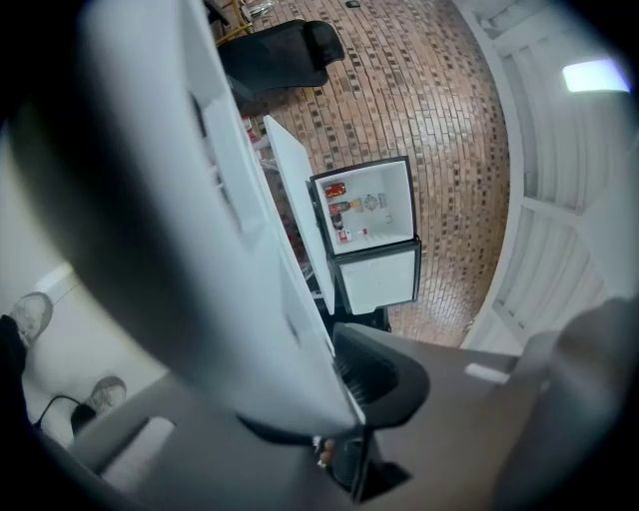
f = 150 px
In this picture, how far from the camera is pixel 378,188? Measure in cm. About 76.1 centimeters
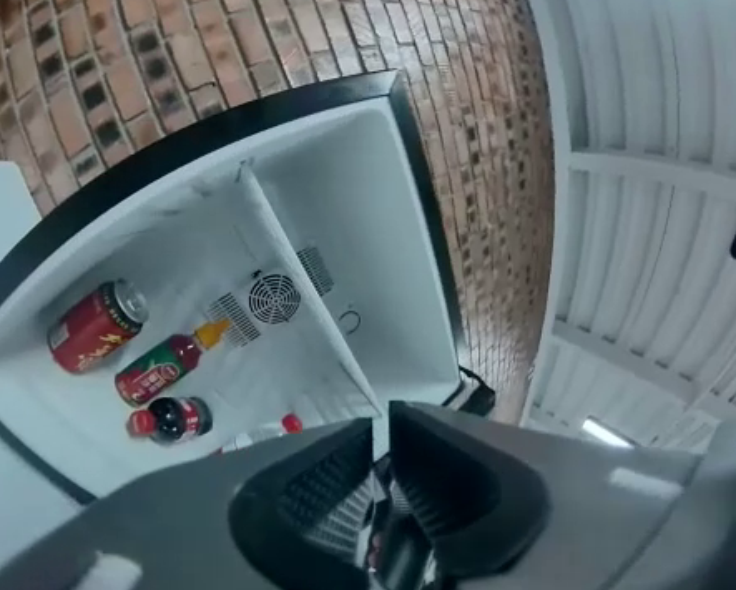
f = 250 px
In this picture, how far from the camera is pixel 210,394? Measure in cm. About 34.2 centimeters
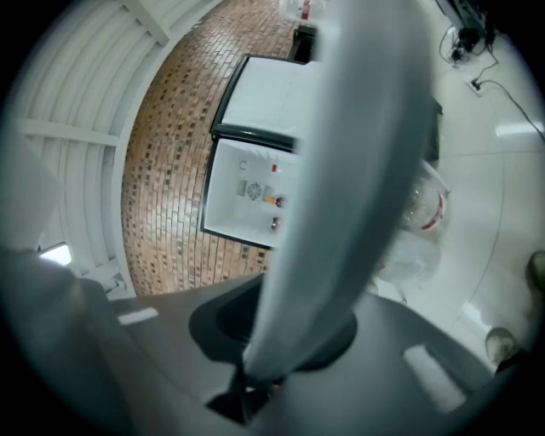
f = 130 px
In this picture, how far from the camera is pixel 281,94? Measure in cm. About 33.5 centimeters
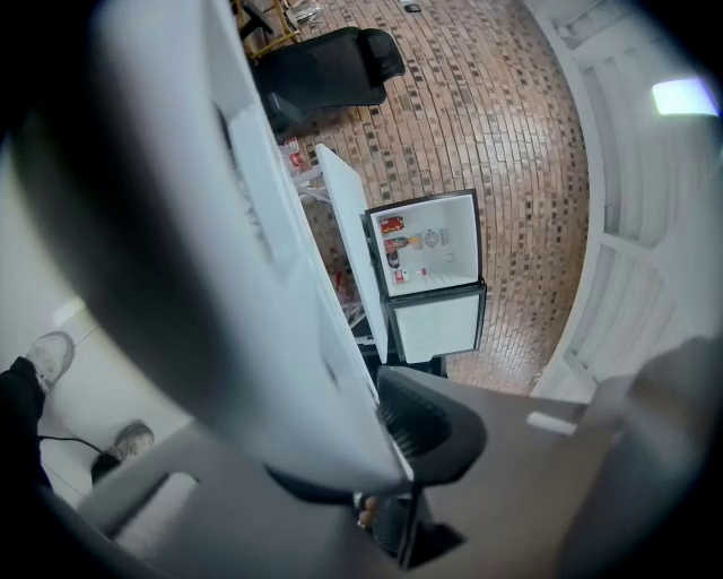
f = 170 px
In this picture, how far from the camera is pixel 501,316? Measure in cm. About 109.0 centimeters
